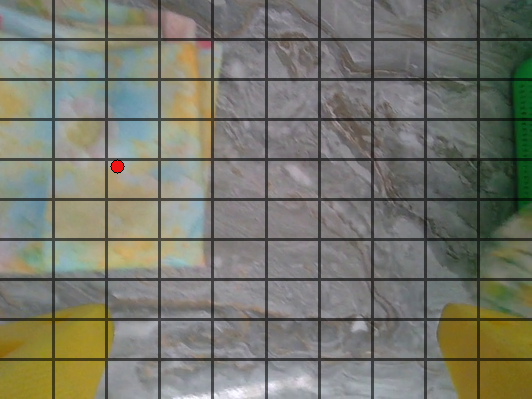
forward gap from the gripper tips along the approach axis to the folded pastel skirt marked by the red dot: 6 inches
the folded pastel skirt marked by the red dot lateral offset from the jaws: 4 inches left
